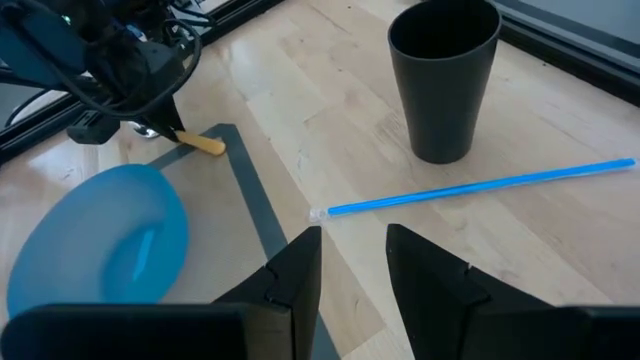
A curtain drawn across the picture starting from the left side would cover which first, the black plastic cup or the blue straw?
the black plastic cup
To touch the blue straw and then the black plastic cup, should the gripper travel to the right or left?
left
